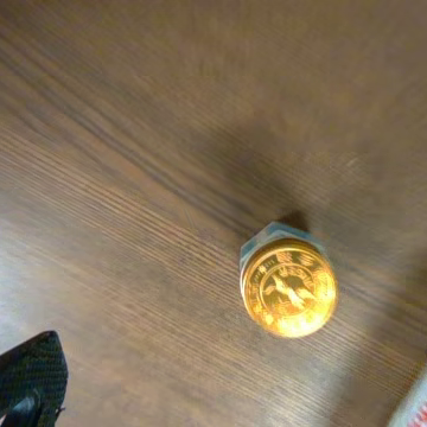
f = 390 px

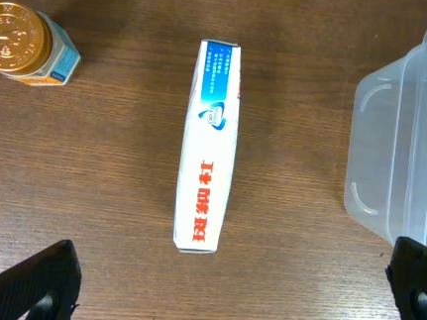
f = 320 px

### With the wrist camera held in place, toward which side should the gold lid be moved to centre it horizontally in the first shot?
Left

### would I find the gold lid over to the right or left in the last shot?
Left

